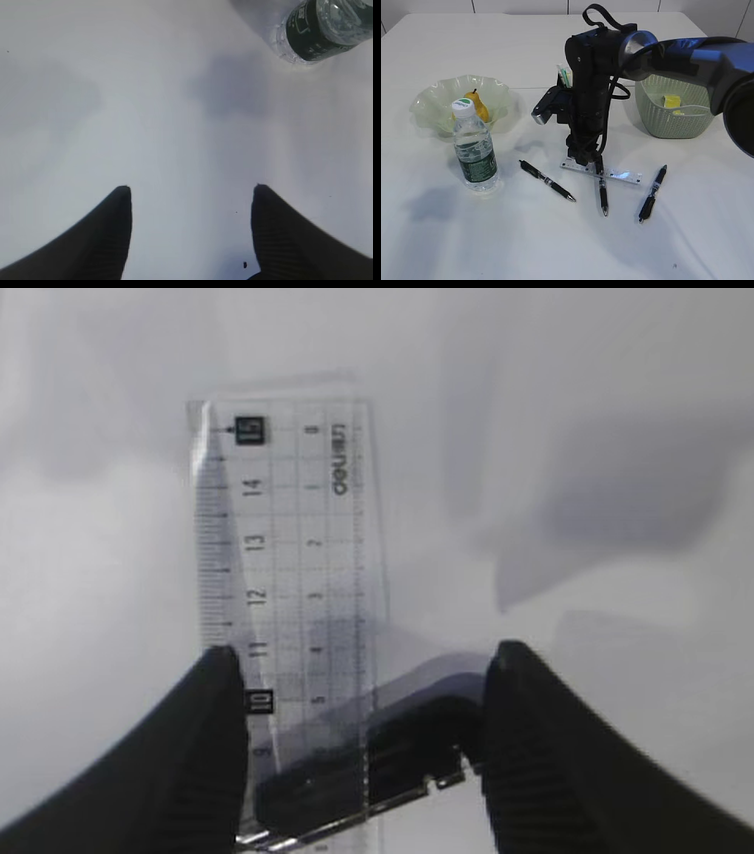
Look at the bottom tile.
- Give me the side offset to the ruler at pixel x=284, y=583, measured from the fingertips. Give it in millimeters.
= 14 left
- Question for the scene: gripper goes 10 millimetres ahead in its facing direction — is the ruler at pixel x=284, y=583 still beyond it?
= yes
